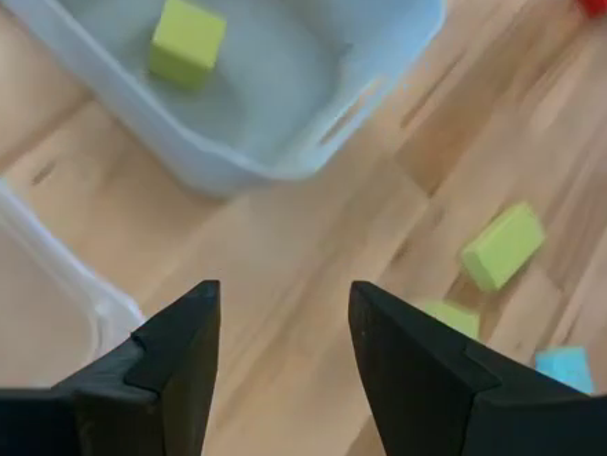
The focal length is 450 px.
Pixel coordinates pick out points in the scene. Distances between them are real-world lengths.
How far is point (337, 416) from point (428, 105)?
0.683 ft

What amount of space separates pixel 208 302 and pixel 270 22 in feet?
0.726

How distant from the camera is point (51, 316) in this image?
0.190 m

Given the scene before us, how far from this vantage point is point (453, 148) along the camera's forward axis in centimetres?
31.7

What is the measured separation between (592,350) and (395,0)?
28.4 cm

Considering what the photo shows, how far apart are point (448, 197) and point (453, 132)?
4.8 centimetres

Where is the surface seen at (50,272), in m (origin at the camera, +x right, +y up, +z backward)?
(-0.116, -0.020, -0.192)

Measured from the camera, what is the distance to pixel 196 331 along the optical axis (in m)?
0.075

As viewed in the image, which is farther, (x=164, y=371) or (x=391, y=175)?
(x=391, y=175)

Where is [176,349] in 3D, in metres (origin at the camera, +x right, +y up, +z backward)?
(-0.020, -0.019, -0.068)

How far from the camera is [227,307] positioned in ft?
0.747

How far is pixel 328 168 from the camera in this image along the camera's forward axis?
26.9 cm

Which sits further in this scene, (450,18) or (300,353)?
(450,18)

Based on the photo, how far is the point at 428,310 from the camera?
10.11 inches

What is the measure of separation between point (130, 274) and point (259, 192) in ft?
0.270

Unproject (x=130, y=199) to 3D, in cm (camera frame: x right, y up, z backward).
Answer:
(-8.6, 1.4, -21.3)

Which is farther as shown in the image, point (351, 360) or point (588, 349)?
point (588, 349)

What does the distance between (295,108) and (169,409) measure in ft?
0.744

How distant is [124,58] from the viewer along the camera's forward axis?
0.714 feet

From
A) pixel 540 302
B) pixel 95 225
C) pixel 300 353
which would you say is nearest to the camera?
pixel 95 225

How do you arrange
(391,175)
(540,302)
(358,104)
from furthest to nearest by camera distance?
(540,302)
(391,175)
(358,104)

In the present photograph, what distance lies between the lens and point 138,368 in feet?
0.200

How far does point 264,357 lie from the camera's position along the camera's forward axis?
0.233 metres
